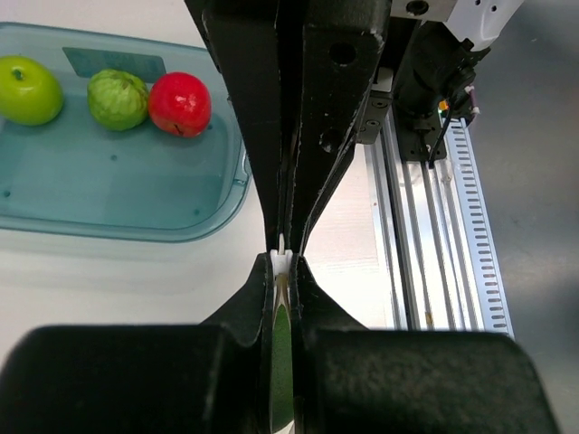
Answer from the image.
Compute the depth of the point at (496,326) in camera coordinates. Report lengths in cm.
~46 cm

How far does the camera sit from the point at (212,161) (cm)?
~48 cm

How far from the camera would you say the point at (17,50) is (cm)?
~43 cm

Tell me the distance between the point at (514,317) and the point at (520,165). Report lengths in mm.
~232 mm

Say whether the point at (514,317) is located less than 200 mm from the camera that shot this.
No

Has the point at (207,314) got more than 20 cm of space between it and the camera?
Yes

